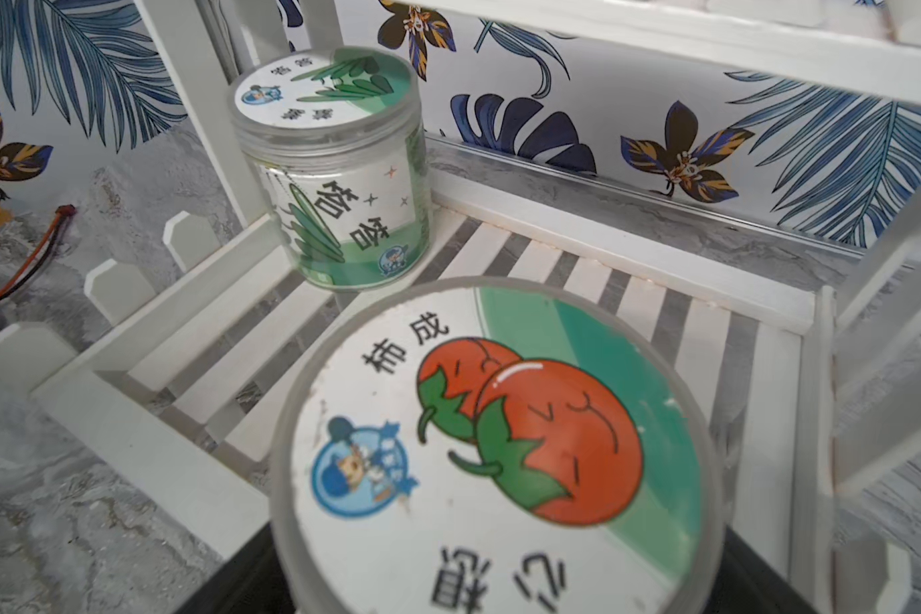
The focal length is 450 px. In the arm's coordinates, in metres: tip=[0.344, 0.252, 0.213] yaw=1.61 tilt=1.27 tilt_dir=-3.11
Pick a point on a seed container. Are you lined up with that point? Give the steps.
Seed container: pixel (495, 465)
Spot straight below the gripper: (500, 537)
Offset right in the picture ~ -0.001 m
Offset up in the picture ~ -0.003 m
Picture right, in the arm's axes = (cos(yaw), sin(yaw)) = (cos(1.61), sin(1.61)) = (-0.039, 0.999)
Picture up, in the arm's axes = (-sin(yaw), cos(yaw)) = (-0.999, -0.039)
Move = offset right * picture right + offset up * picture up = -0.001 * (-0.039, 0.999) + (-0.003) * (-0.999, -0.039) = (0.003, -0.001) m
New position = tip + move = (0.344, 0.252) + (0.003, -0.001) = (0.347, 0.251) m
Length of the move = sqrt(0.003**2 + (-0.001)**2) = 0.003 m
Lined up (within 0.02 m)? 0.003 < 0.02, so yes
